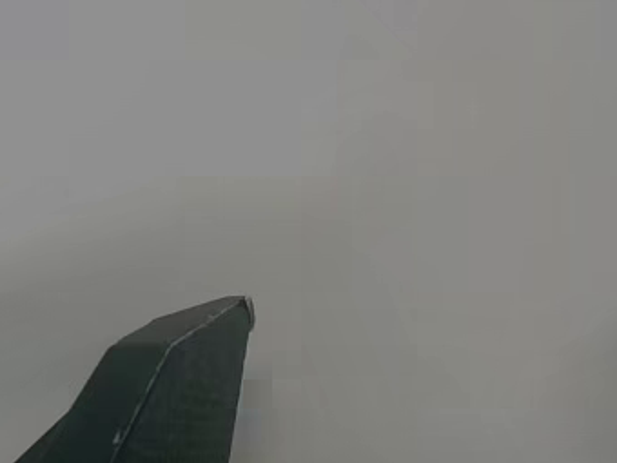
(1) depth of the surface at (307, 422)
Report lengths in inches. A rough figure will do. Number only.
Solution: 4
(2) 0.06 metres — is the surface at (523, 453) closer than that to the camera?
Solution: No.
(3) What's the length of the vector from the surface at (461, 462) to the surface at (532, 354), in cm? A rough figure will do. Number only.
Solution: 2
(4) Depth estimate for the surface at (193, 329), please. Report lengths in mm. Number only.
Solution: 81
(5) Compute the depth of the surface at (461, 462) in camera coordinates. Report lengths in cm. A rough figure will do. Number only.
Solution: 10
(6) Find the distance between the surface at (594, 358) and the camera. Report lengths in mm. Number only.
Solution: 107
